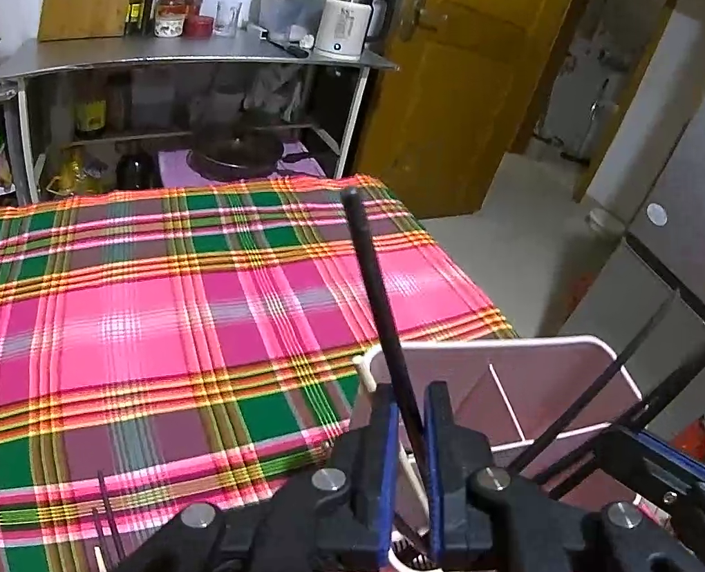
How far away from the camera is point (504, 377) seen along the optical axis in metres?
0.213

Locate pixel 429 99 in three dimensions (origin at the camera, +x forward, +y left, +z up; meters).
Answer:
(1.474, -0.274, 0.702)

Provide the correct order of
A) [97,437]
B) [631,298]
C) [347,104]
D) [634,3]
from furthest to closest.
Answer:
[634,3]
[347,104]
[631,298]
[97,437]

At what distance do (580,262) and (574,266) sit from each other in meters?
0.084

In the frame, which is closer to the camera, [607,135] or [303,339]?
[303,339]

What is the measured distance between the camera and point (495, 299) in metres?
1.620

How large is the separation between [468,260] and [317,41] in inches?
43.22

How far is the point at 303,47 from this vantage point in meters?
1.119

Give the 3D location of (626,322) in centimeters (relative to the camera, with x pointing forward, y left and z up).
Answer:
(94.3, -71.0, -9.7)

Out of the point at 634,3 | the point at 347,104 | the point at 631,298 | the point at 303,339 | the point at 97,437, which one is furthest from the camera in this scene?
the point at 634,3

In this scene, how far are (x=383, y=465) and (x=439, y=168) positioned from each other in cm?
180.6

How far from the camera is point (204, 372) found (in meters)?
0.305

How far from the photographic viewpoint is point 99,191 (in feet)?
4.230

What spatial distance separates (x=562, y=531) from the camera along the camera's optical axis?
2.41 inches

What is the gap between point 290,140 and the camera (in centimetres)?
147.3

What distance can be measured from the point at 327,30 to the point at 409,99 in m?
0.465

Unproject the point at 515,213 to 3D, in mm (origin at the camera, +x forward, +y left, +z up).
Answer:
(2248, -912, 410)

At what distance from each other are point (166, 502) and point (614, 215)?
2968 millimetres

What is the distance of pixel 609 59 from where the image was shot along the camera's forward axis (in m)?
2.880

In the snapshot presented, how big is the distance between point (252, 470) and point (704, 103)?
3.550ft

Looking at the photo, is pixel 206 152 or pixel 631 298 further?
pixel 206 152

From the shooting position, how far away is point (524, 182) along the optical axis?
8.810 feet

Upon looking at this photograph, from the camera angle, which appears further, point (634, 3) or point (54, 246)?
point (634, 3)
